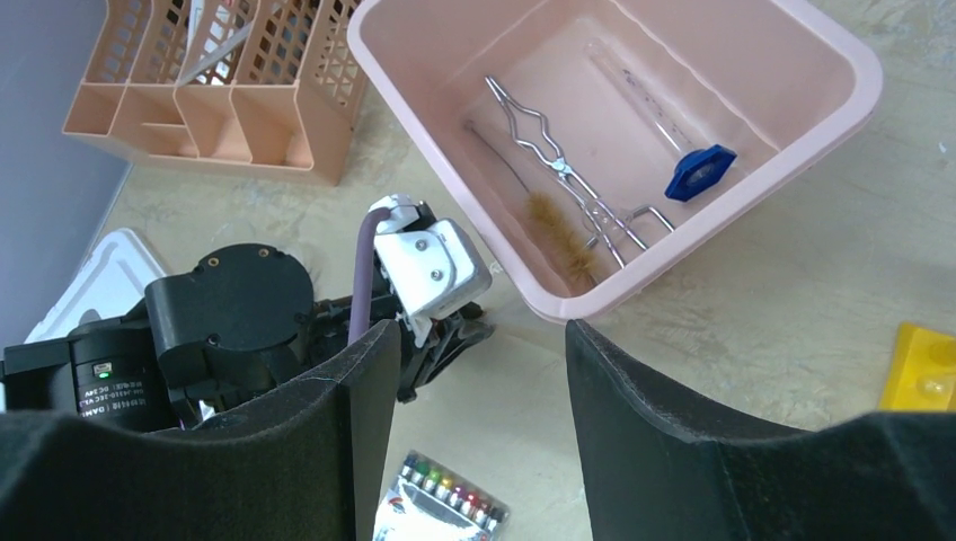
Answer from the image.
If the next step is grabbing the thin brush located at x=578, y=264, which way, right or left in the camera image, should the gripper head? right
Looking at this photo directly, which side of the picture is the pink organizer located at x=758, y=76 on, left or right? right
